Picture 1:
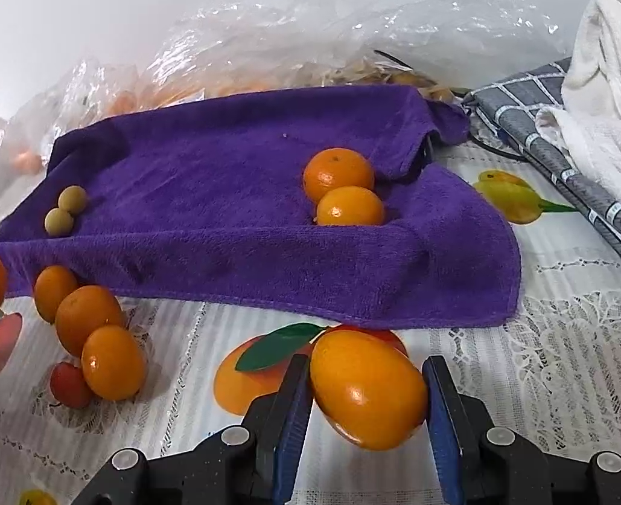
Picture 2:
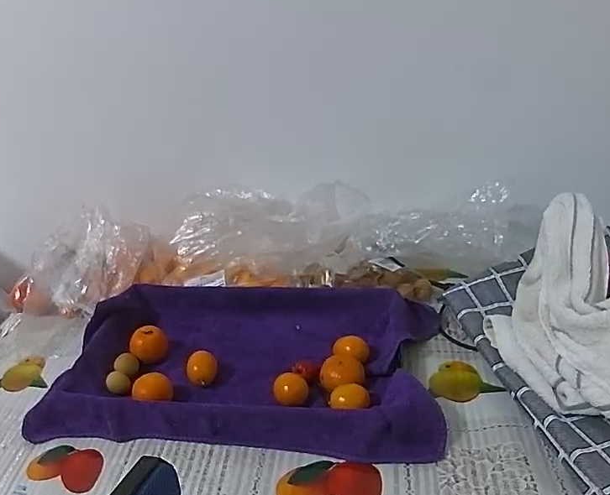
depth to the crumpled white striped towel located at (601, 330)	0.382 metres
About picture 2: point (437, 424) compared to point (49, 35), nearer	point (437, 424)
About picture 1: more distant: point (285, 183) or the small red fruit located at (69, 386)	point (285, 183)
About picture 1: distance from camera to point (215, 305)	0.185 metres
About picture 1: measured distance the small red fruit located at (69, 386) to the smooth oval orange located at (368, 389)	0.139 metres
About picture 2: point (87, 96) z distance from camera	0.673 metres
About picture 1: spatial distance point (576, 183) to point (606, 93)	0.129 metres
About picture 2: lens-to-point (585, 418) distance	0.375 metres
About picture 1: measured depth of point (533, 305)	0.153 metres
